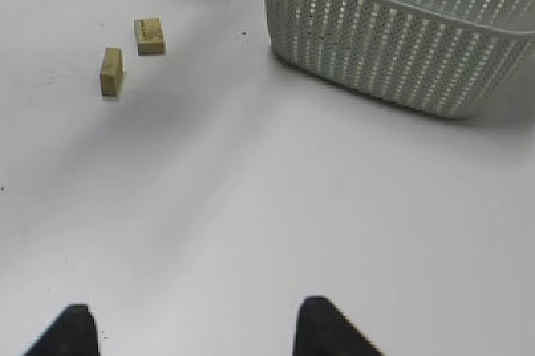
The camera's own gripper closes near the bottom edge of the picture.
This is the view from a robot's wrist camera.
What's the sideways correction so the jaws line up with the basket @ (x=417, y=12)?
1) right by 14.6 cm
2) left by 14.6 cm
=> 1) right by 14.6 cm
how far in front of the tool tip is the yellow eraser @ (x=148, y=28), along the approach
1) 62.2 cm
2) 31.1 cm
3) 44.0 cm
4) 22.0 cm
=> 3) 44.0 cm
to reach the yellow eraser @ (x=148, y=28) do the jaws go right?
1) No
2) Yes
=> 1) No
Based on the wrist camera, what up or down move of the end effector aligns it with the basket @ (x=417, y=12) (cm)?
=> up by 1.4 cm
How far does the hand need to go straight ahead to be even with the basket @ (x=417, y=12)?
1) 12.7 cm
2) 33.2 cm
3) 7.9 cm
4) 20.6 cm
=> 2) 33.2 cm
